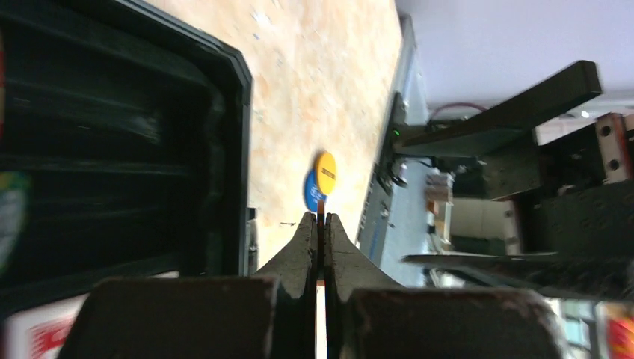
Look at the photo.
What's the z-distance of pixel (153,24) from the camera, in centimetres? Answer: Around 12.6 centimetres.
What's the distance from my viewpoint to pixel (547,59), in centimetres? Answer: It's roughly 71.9 centimetres from the lens.
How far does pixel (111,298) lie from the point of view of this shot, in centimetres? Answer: It's about 3.3 centimetres away.
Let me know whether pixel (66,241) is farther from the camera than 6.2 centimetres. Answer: Yep.
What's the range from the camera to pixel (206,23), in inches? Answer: Looks like 8.3 inches.
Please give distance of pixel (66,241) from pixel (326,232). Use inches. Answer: My estimate is 4.3 inches.
